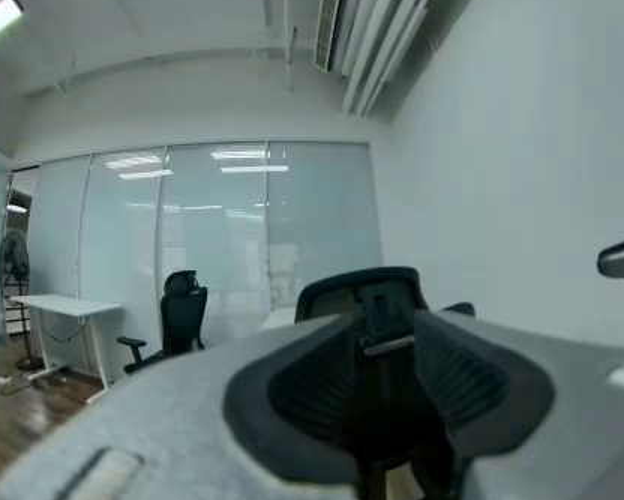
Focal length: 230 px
distance camera point (240, 42)
2.21 m
Given 1 m, is point (248, 262) nearer the camera than that? Answer yes or no.
no
What's the distance from my viewpoint to point (195, 171)?
2.62 m
Please tell me the depth of point (312, 213) as seen from the camera.
2.73 m
what is distance between point (261, 186) and point (263, 274)
1.01 m
What's the depth of point (291, 195) in this frame?
2.71 m
Estimate the true distance between point (248, 262) and point (195, 171).
1.25 m
